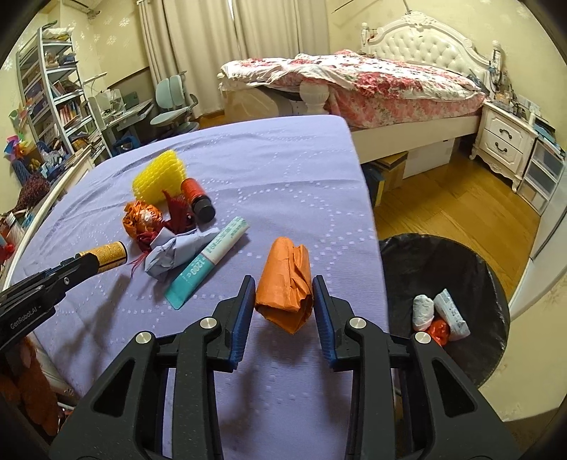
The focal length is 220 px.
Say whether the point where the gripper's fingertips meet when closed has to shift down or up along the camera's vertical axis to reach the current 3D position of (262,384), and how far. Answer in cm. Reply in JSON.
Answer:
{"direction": "down", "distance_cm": 5.4}

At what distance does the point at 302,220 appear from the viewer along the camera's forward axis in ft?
0.628

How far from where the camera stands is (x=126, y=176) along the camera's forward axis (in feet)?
1.146

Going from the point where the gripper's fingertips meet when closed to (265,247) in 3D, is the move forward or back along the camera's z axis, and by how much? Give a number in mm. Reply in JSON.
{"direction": "forward", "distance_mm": 47}

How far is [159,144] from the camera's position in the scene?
43.1 centimetres

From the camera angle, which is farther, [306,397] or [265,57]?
[265,57]

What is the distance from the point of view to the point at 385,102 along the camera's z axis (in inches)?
27.18

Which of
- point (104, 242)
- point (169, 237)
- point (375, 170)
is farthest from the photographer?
point (375, 170)

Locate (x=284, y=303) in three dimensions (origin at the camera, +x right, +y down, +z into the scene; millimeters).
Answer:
(0, 35, 98)

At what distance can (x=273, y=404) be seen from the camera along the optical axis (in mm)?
94

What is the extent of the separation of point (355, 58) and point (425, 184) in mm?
1324

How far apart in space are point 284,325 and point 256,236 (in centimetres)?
9.6

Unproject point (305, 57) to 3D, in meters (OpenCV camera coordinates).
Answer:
(0.202, -1.648, 1.611)

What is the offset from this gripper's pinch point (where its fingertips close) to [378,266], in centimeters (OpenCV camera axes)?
(6.8, -0.9, 1.9)

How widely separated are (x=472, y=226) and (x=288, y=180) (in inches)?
45.95

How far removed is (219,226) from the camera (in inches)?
8.01

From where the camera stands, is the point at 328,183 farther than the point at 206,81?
No

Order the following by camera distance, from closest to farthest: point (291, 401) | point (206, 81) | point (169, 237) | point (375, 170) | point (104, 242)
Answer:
point (291, 401), point (169, 237), point (104, 242), point (375, 170), point (206, 81)

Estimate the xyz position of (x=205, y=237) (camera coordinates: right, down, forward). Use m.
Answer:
(-0.067, 0.007, 0.177)

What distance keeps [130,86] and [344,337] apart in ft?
10.228

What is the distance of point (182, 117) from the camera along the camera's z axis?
1.943 meters

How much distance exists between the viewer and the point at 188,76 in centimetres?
199.8

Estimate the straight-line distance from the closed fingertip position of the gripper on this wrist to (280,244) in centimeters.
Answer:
2.7

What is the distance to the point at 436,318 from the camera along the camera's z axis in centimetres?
28.7

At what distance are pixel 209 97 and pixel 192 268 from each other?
2897mm

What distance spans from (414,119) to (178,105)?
2284 mm

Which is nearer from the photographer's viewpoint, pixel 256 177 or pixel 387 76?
pixel 256 177
